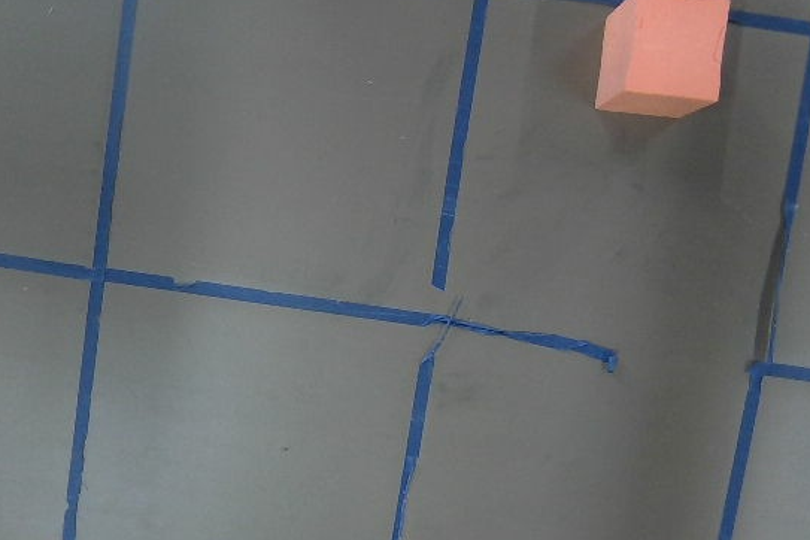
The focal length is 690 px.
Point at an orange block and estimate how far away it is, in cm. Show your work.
Location: (664, 38)
Endpoints: (602, 46), (721, 60)
Apparent size = √((721 − 602)² + (60 − 46)²) = 120 px
True size ≈ 7.7 cm
Distance from the camera = focal length × true size / apparent size = 690 × 7.7 / 120 = 44.3 cm
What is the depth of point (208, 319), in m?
0.500
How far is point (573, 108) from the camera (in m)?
0.482
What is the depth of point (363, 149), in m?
0.487
